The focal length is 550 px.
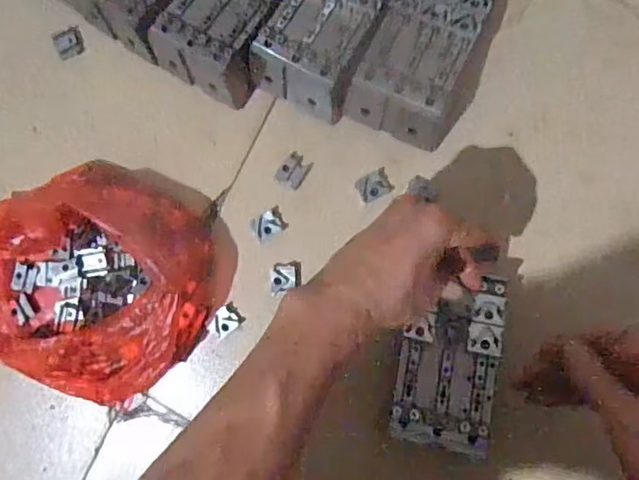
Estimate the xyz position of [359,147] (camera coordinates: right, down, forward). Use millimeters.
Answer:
(35, -82, 481)

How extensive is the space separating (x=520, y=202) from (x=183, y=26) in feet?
1.041

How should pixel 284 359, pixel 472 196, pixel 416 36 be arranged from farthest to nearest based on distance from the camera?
pixel 472 196 > pixel 416 36 > pixel 284 359

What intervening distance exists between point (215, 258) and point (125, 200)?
93 mm

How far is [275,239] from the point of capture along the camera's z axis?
494 millimetres

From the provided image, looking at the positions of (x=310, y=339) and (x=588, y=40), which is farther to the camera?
(x=588, y=40)

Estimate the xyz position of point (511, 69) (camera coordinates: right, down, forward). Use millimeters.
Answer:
(166, -148, 468)

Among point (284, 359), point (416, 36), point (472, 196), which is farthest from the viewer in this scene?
point (472, 196)

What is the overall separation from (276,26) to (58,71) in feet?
0.750

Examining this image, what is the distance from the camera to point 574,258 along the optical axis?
46.8 centimetres

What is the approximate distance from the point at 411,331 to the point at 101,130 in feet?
1.119

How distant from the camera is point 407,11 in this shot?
43.0 cm

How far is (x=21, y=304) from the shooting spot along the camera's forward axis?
1.721 feet

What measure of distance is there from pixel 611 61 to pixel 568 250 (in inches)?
6.36

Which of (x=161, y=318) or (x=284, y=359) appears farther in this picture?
(x=161, y=318)

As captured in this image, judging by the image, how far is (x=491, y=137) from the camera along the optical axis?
470mm

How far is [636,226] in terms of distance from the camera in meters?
0.461

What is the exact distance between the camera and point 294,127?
1.592 ft

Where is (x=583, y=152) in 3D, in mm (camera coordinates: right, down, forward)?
(221, -74, 461)

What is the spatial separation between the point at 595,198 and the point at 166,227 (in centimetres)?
36.1

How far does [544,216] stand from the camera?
468 millimetres

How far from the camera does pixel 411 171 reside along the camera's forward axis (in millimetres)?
477
